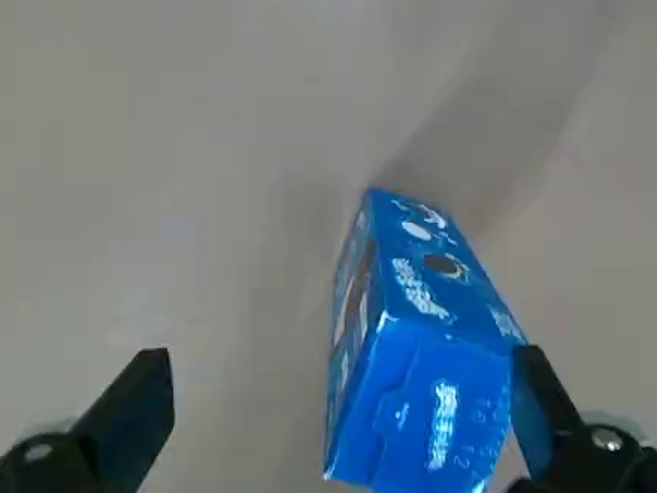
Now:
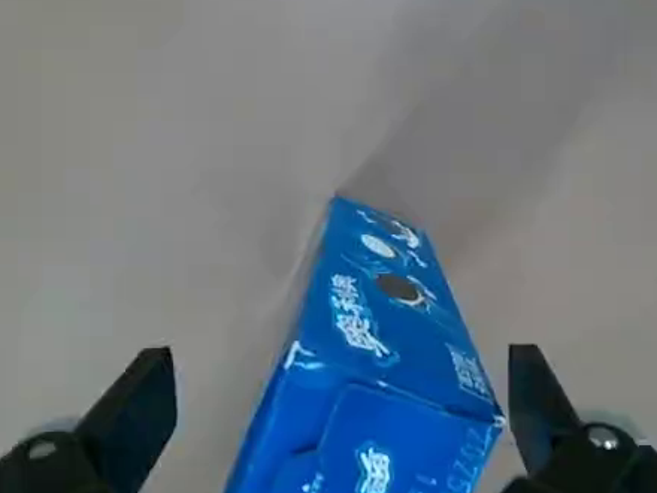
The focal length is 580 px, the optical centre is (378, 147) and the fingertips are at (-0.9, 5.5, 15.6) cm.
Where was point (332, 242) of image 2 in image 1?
[382, 231]
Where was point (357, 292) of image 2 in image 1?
[413, 270]
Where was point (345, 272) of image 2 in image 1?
[400, 255]
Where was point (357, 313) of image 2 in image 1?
[419, 287]
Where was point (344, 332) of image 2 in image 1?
[414, 302]
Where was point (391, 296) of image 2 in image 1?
[438, 271]
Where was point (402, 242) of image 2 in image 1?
[433, 225]
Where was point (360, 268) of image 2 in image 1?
[409, 251]
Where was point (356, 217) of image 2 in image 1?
[392, 206]
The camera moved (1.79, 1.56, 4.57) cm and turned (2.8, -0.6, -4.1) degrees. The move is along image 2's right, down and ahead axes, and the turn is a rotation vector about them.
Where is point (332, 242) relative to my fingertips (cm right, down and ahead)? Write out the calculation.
Match in image 1: (382, 231)
Lens distortion: small
Without the rotation = (382, 231) rotated by (-2.8, 0.6, 4.1) degrees = (381, 260)
Parallax in x = 381 - 332 = 49 px
Pixels from centre = 381 - 378 = 3 px
Depth = (focal length · move right - pixels from centre · move ahead) / parallax = (580 · 1.79 - 3 · 4.57) / 49 = (1038.2 - 13.71) / 49 = 1024.49 / 49 = 20.9 cm
Right of the camera = (x - centre x) · depth / focal length = (332 - 378) · 20.9 / 580 = -1.7 cm
Down from the camera = (y - centre y) · depth / focal length = (242 - 147) · 20.9 / 580 = 3.4 cm
Offset = (right, down, depth) - fingertips = (-1.7, 3.4, 20.9) - (-0.9, 5.5, 15.6) = (-0.8, -2.1, 5.3) cm
Would closing now pinch that exact spot? no
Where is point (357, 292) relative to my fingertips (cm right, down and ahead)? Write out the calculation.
Match in image 1: (413, 270)
Lens distortion: small
Without the rotation = (413, 270) rotated by (-2.8, 0.6, 4.1) degrees = (410, 302)
Parallax in x = 410 - 357 = 53 px
Pixels from centre = 410 - 378 = 32 px
Depth = (focal length · move right - pixels from centre · move ahead) / parallax = (580 · 1.79 - 32 · 4.57) / 53 = (1038.2 - 146.24) / 53 = 891.96 / 53 = 16.8 cm
Right of the camera = (x - centre x) · depth / focal length = (357 - 378) · 16.8 / 580 = -0.6 cm
Down from the camera = (y - centre y) · depth / focal length = (292 - 147) · 16.8 / 580 = 4.2 cm
Offset = (right, down, depth) - fingertips = (-0.6, 4.2, 16.8) - (-0.9, 5.5, 15.6) = (0.3, -1.3, 1.2) cm
Would closing now pinch that exact spot? maybe
